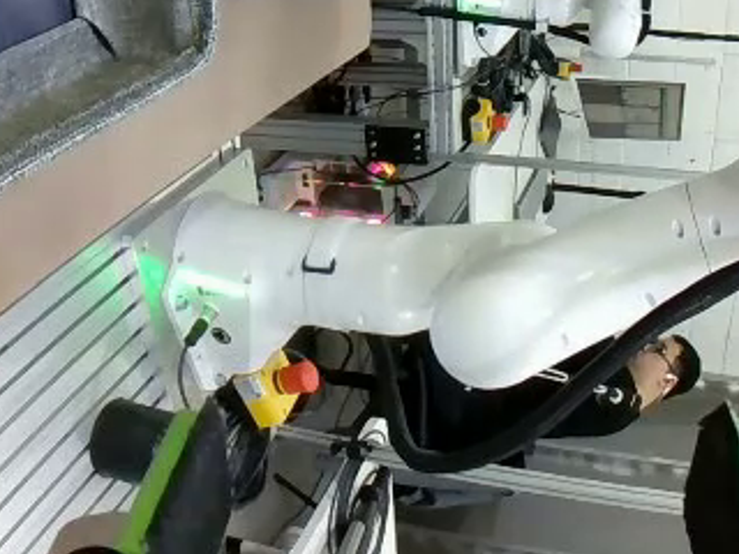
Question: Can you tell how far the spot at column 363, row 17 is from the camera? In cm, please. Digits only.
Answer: 88.3

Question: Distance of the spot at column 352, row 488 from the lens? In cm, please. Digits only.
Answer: 114.3

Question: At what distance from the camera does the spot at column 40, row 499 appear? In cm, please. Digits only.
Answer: 70.2

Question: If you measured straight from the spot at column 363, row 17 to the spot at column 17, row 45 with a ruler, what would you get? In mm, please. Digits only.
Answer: 526

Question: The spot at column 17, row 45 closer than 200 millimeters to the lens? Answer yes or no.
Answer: no

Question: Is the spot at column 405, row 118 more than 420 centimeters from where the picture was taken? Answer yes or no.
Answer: no

